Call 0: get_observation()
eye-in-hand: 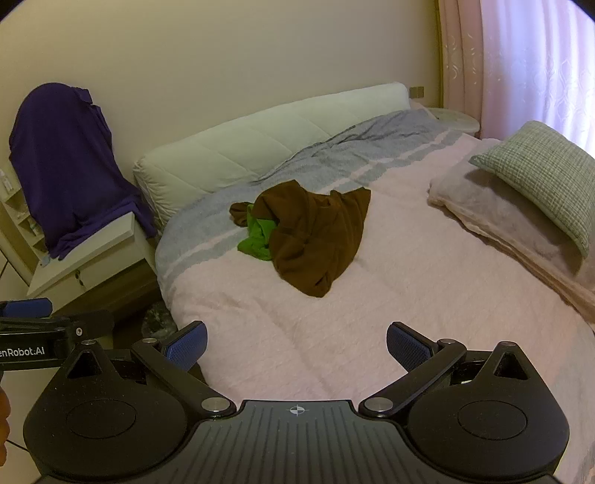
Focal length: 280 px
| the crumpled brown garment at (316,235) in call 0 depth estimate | 0.72 metres |
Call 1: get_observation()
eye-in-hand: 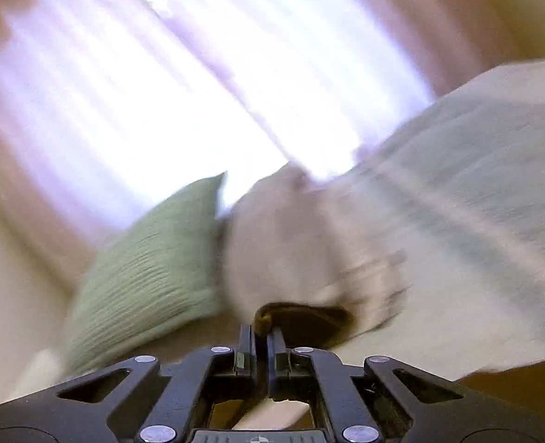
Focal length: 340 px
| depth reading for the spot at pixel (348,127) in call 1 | 1.32 metres |
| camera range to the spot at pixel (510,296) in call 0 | 0.54 metres |
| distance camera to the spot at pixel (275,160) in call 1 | 1.43 metres |
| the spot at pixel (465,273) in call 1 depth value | 0.30 metres |
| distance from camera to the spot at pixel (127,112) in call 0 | 0.85 metres |
